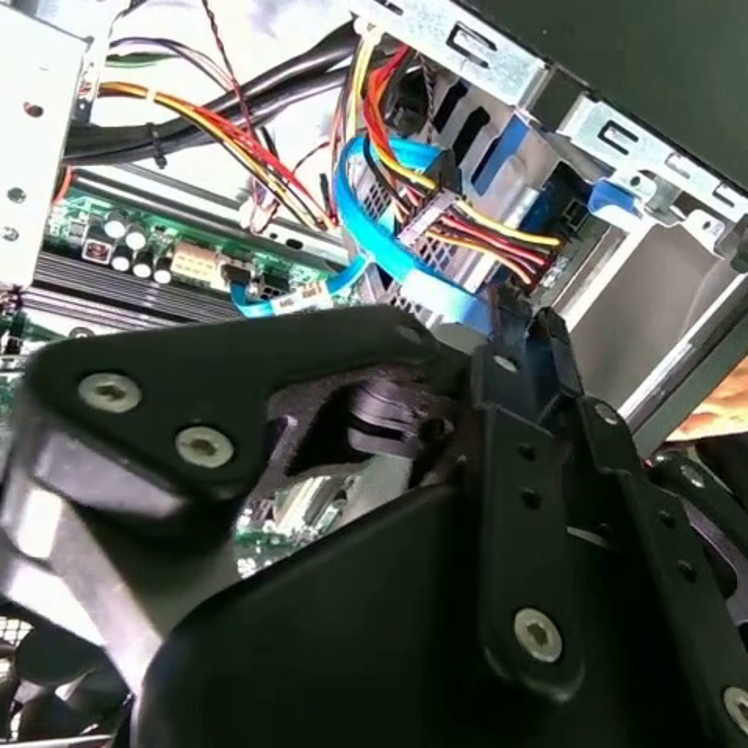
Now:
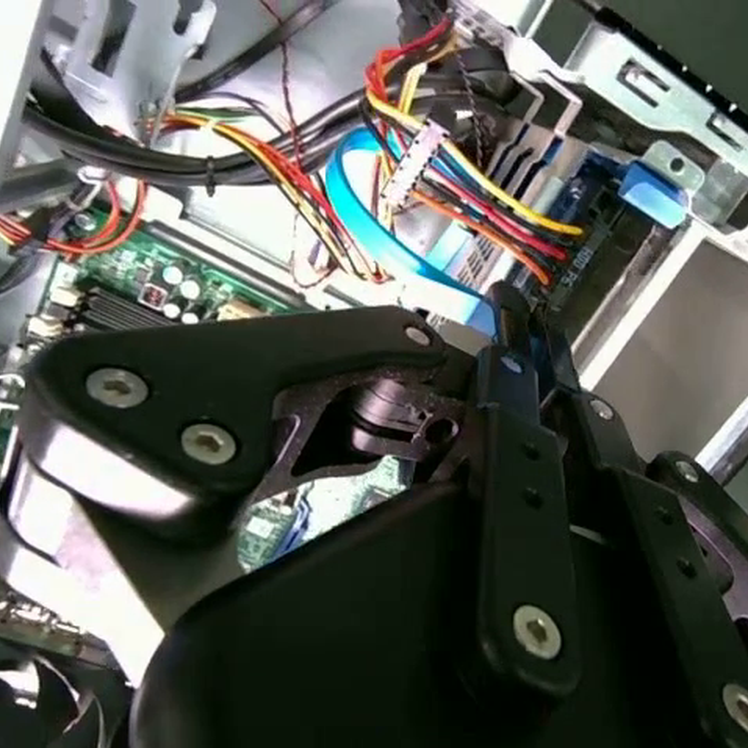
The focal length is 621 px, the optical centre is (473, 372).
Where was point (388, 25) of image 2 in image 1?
out of view
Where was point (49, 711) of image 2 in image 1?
hidden
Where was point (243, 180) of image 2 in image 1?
[190, 144]
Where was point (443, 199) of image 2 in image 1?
[446, 232]
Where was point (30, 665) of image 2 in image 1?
hidden
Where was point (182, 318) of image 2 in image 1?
[133, 270]
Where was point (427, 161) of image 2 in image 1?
[438, 213]
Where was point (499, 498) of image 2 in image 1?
on the gripper
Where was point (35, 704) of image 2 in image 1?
hidden
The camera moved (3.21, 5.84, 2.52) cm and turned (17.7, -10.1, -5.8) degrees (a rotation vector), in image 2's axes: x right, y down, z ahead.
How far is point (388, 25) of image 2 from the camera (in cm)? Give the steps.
In image 1: out of view, so can't triangulate
Depth by eye ~ 26.8 cm
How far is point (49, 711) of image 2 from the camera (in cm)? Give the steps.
In image 1: hidden, so can't triangulate
Depth by eye ~ 30.8 cm
